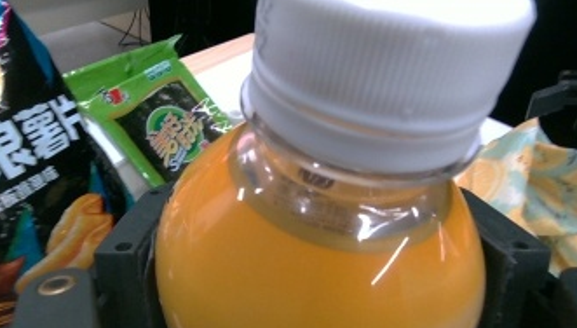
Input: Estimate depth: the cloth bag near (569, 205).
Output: The depth is 13.0 inches.
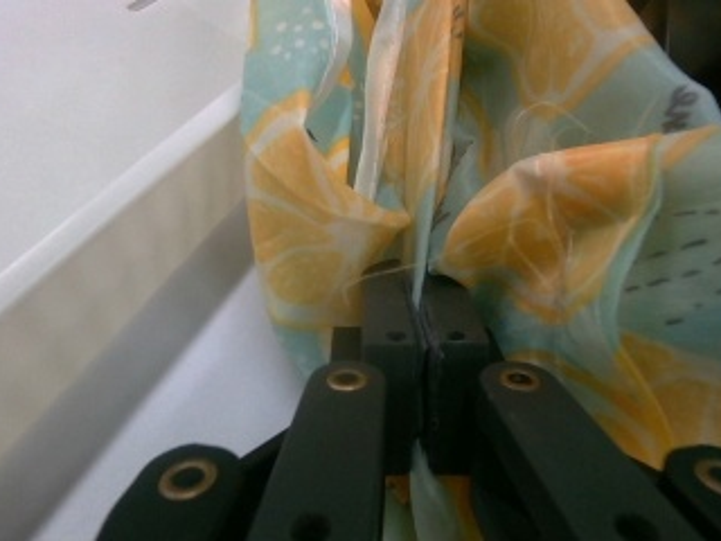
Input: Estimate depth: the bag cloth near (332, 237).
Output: The depth is 3.3 inches.
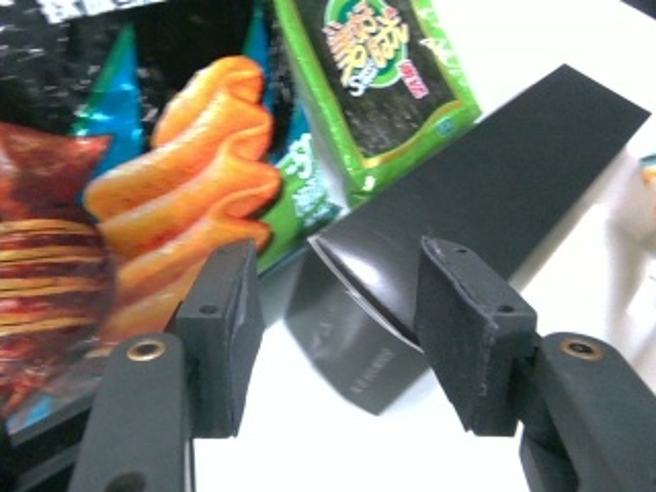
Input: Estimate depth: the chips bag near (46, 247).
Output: The depth is 3.4 inches.
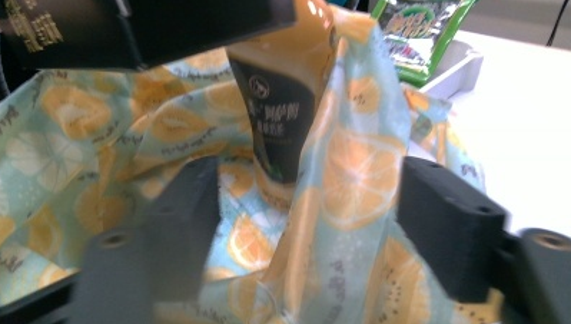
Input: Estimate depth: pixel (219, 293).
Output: The depth is 5.3 inches.
